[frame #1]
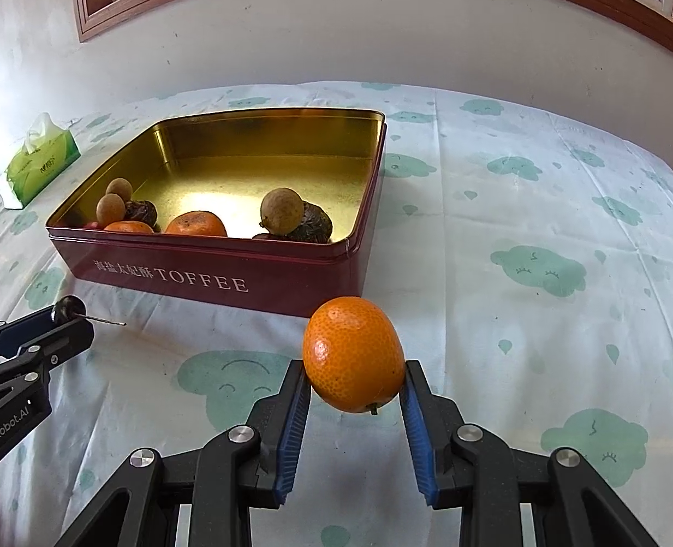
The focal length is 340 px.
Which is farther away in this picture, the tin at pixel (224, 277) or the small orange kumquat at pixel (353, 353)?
The tin.

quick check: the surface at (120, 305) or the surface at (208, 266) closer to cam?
The surface at (208, 266).

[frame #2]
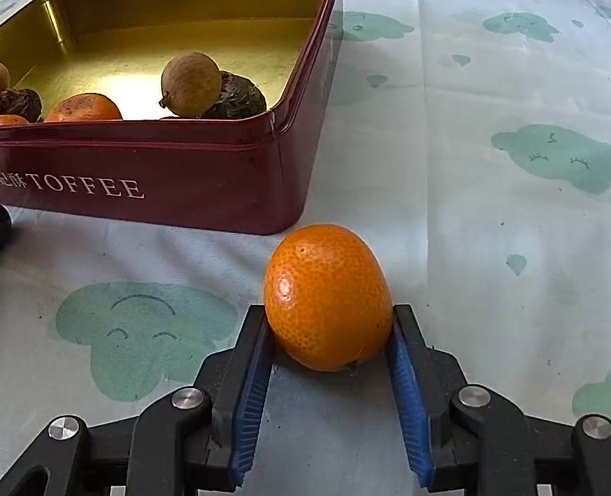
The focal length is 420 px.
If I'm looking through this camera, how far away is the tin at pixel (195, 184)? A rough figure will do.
14 cm.

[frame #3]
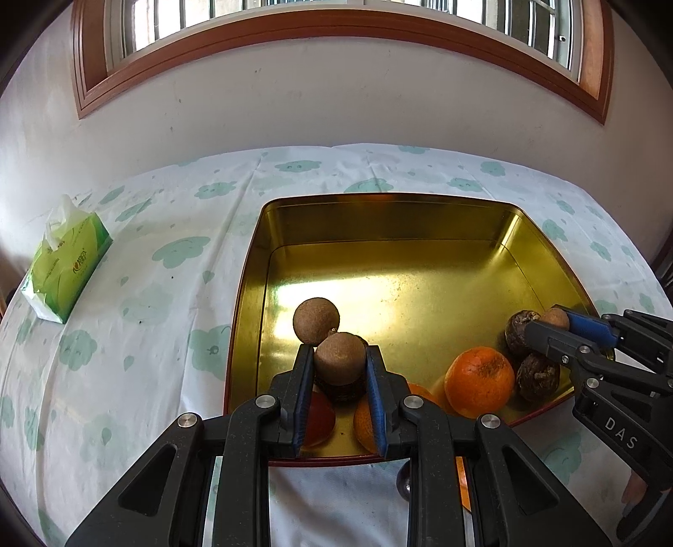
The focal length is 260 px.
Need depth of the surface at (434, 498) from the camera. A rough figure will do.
4 cm.

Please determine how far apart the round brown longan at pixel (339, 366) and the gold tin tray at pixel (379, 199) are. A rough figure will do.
14 cm.

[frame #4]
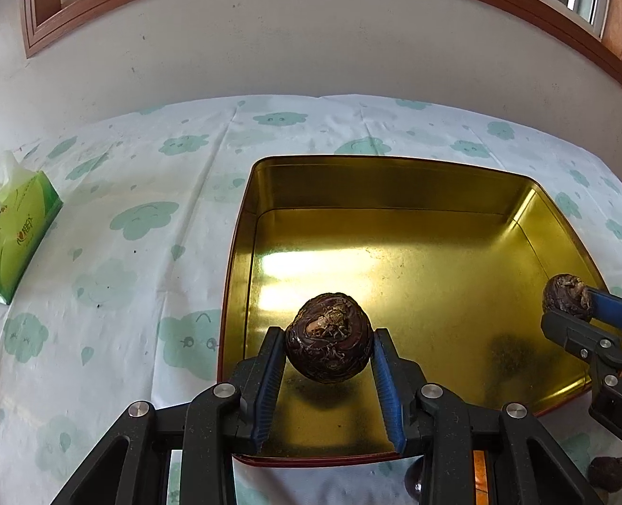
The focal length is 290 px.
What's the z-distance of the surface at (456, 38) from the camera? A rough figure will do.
39 cm.

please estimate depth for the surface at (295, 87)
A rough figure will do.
49 cm.

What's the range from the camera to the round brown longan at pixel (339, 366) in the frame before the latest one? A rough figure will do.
11 cm.

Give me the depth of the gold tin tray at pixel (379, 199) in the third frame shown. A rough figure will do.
20 cm.

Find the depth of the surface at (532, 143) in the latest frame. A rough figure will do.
36 cm.

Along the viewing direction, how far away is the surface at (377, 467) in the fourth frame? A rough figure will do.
11 cm.

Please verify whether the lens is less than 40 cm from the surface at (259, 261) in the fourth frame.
Yes.

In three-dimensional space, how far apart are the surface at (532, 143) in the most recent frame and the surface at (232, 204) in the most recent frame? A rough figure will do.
48 cm.

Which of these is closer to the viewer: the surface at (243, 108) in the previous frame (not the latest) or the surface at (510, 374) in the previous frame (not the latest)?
The surface at (510, 374) in the previous frame (not the latest).

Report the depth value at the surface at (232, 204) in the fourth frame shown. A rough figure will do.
23 cm.

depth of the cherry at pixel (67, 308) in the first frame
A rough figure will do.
15 cm.

